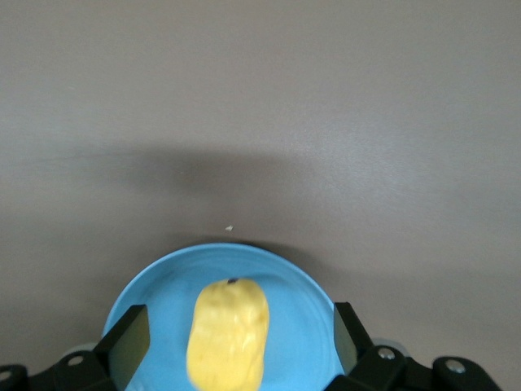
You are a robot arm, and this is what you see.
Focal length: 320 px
Question: Is the gripper pointing at the yellow potato tightly enough, meaning within 0.02 meters?
Answer: no

Question: Estimate how much forward motion is left before the fingertips draw even with the light-blue plate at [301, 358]. Answer in metres. No need to be exact.
Answer: 0.08

Question: Work out how far left or right the light-blue plate is from the claw. Answer in metres. No need to be exact. Positive means right.
Answer: 0.04

Question: How far forward until the jaws are level with the yellow potato in metres? No need to be exact.
Answer: 0.04

